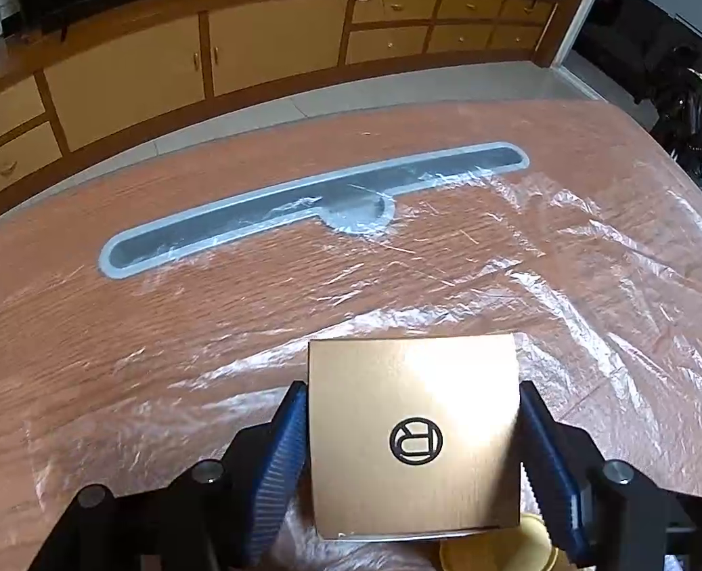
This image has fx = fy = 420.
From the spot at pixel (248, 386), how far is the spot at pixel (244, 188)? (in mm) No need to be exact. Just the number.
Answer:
107
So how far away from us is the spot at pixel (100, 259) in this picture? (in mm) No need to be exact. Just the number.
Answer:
182
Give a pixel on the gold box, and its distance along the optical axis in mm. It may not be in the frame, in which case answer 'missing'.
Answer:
(411, 433), 98 mm
